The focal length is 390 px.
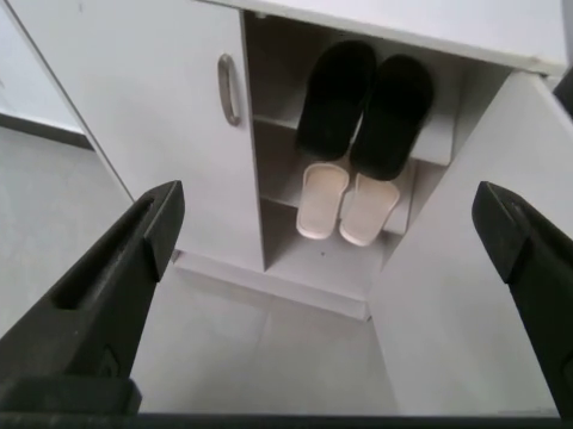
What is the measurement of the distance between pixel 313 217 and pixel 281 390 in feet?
1.70

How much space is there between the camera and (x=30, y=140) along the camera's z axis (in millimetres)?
1359

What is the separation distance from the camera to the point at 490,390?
0.47 meters

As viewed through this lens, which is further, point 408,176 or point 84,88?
point 408,176

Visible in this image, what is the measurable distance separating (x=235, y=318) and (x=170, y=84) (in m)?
0.76

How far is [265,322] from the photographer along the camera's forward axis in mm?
1096

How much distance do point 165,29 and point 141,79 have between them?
94 millimetres

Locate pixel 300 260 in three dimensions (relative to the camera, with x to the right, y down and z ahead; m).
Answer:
(0.037, 0.119, 1.015)

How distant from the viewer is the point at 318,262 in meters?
1.01

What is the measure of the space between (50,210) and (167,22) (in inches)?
42.02

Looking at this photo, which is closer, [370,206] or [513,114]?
[513,114]

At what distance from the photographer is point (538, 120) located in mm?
350

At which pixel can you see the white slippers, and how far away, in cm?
(321, 203), 80.4 cm

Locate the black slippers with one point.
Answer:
[361, 101]

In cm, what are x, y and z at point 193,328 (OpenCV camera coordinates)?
(-25.6, 31.7, 109.6)

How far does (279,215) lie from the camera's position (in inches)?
41.69

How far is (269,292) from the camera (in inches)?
44.22

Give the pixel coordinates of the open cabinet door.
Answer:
(486, 262)

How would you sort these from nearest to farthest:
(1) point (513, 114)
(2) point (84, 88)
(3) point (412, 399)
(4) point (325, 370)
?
1. (1) point (513, 114)
2. (2) point (84, 88)
3. (3) point (412, 399)
4. (4) point (325, 370)

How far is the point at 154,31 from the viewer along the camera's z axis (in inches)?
17.01
